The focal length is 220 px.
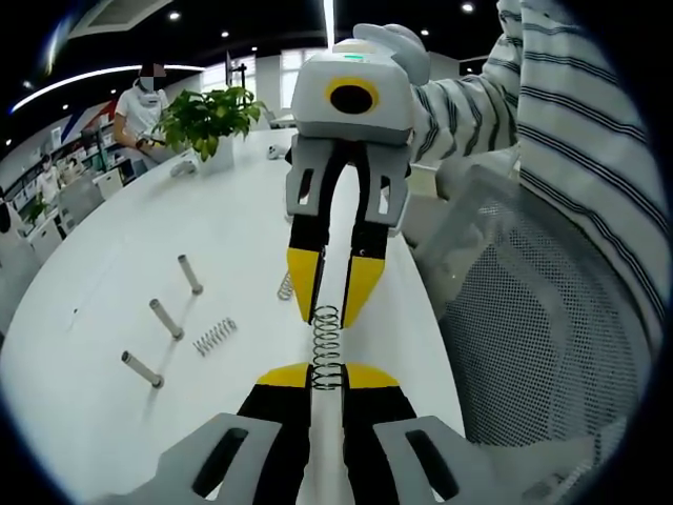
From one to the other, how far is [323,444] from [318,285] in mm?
131

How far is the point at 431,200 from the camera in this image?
1220 mm

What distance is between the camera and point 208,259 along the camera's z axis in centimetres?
30.6

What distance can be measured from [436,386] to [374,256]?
0.147 metres

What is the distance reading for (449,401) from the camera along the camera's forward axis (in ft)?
0.516

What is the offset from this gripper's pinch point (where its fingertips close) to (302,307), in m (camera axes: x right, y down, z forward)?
(-0.022, -0.030, 0.022)

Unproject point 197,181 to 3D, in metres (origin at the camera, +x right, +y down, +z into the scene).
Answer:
(-0.446, -0.268, 0.608)

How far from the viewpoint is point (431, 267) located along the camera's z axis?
0.308m

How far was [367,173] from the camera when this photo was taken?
0.464 feet

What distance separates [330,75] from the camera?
0.083m

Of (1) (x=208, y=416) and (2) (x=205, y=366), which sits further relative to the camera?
(2) (x=205, y=366)

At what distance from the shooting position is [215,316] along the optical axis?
22.8 cm

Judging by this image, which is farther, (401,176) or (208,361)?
(208,361)

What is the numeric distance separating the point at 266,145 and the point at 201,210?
2.449 feet

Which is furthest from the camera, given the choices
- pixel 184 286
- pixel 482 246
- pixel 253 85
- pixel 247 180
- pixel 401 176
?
pixel 253 85

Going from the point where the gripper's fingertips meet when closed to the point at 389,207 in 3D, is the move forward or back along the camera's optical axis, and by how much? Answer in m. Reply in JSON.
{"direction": "forward", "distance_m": 0.020}

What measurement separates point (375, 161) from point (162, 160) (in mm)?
1519

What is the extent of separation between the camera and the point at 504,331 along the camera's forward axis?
0.174m

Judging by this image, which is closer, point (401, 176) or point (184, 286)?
point (401, 176)

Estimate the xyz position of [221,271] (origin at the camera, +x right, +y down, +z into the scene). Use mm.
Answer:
(-154, 14, 285)

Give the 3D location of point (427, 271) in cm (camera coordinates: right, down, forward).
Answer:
(14.5, 1.5, 31.3)

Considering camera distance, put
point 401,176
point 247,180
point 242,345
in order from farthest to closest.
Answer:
1. point 247,180
2. point 242,345
3. point 401,176

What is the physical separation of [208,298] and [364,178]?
229mm

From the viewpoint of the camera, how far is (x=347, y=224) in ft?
1.265

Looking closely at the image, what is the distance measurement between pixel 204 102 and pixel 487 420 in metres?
0.947

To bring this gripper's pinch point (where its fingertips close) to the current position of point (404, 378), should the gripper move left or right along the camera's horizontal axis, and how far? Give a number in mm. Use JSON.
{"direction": "right", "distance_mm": 65}

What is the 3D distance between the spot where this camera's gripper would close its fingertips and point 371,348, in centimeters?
10.2
